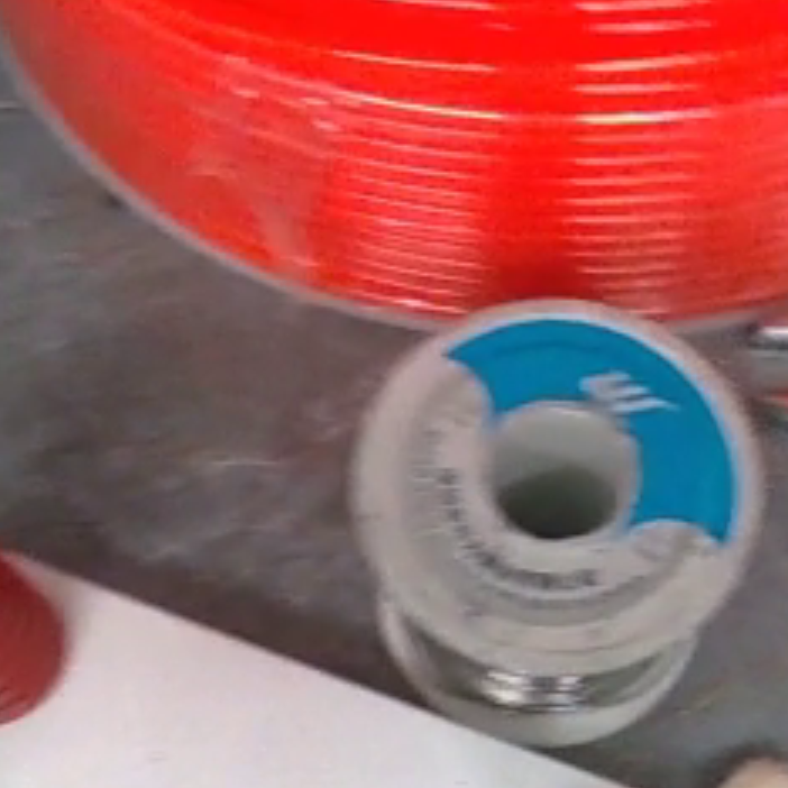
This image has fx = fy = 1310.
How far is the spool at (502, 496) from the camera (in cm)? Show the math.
True span ≈ 6.2 cm
Endpoints: (366, 428), (718, 605)
Span in pixels = √((718 − 366)² + (605 − 428)²) = 394 px
Distance = focal length × true span ÷ span in pixels = 1310 × 6.2 ÷ 394 = 20.6 cm
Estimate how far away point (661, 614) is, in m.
0.20
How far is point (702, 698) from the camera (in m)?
0.26
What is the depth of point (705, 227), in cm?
24.9
